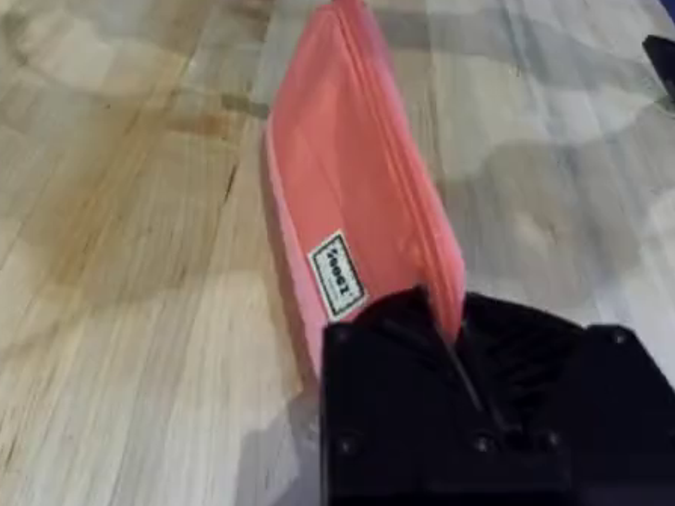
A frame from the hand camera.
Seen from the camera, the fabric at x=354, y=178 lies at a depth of 9.1 in.
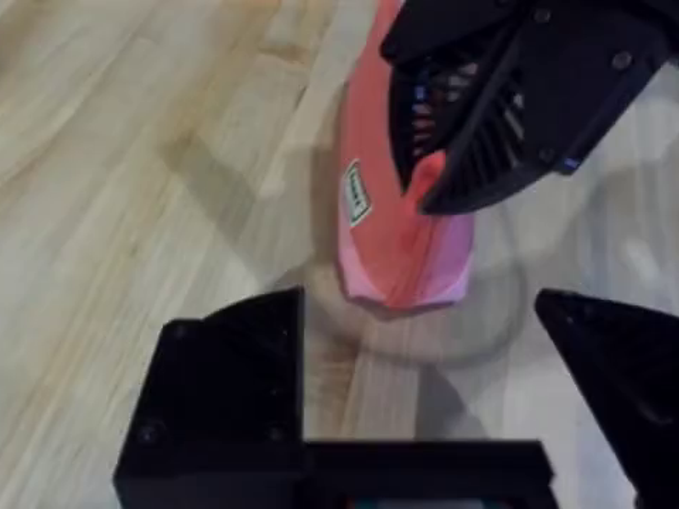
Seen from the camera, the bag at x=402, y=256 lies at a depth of 11.2 in.
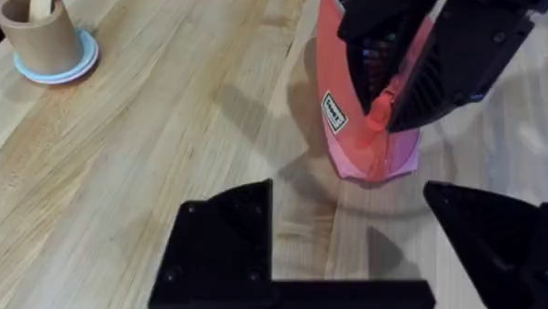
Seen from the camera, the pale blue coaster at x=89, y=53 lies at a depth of 14.4 in.
